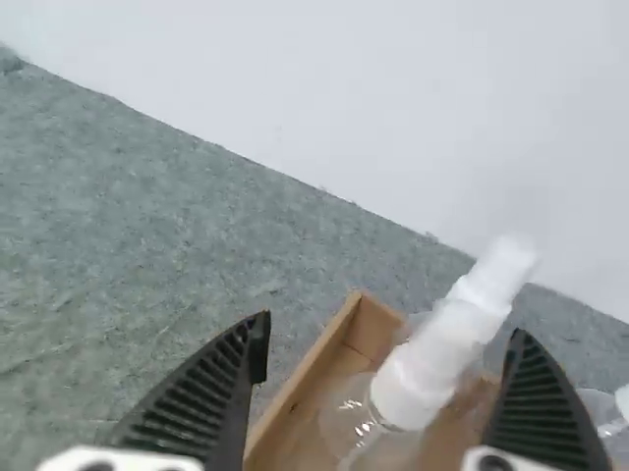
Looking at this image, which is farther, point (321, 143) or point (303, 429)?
point (321, 143)

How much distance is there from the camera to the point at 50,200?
0.390m

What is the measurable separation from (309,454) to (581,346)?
30.5 centimetres

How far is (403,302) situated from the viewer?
423 mm

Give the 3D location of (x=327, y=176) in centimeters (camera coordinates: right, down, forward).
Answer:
(0.5, -7.1, 51.9)

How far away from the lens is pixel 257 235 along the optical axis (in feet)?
1.404

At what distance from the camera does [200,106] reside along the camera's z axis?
0.515m

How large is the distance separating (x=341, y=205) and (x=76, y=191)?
255mm

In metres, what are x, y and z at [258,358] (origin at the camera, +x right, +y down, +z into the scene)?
(-0.017, 0.033, 0.119)

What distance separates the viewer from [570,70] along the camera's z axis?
0.382 m

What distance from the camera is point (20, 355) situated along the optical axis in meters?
0.291

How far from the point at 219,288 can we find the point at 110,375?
0.110m

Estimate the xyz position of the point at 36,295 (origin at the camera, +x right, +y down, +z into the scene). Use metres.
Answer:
(-0.210, 0.044, 0.325)

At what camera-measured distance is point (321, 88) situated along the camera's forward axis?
459mm

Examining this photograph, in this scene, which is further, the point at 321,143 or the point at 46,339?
the point at 321,143

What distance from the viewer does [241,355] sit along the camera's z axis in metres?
0.111

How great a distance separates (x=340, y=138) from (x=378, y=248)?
0.426 ft

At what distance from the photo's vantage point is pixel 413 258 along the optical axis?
0.458 m

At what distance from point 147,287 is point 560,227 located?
40.8 cm

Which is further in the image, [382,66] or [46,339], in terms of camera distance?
[382,66]

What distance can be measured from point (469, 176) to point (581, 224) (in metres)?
0.123
